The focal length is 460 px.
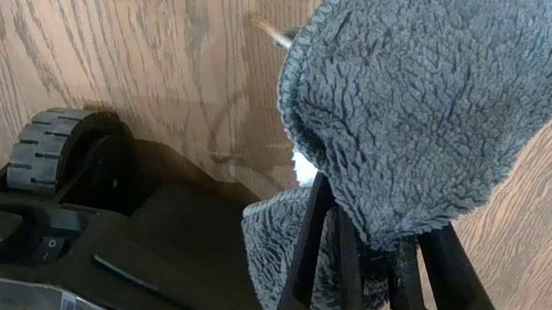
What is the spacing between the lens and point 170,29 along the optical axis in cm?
43.3

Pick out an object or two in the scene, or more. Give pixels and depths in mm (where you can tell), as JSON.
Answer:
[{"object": "ribbed wheel", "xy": [52, 146], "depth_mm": 419}, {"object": "dark grey fluffy cloth", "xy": [444, 84]}]

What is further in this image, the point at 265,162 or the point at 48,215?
the point at 265,162

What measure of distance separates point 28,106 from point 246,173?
24.7 centimetres

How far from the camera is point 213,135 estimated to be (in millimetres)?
489

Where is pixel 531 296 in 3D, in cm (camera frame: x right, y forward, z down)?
(31.3, 51.8, 17.4)

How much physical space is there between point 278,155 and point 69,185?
193mm

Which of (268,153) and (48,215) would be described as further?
(268,153)

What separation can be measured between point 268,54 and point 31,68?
251 mm

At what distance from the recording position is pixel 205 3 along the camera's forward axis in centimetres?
41.0

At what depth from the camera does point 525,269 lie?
49.5 cm

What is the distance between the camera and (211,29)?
42.3 cm

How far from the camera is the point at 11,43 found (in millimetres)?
489

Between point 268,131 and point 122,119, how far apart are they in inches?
6.23

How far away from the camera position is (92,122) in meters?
0.46

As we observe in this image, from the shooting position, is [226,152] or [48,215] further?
[226,152]

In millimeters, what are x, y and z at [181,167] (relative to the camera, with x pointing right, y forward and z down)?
(-103, 526, 14)

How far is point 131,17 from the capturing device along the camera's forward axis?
436mm
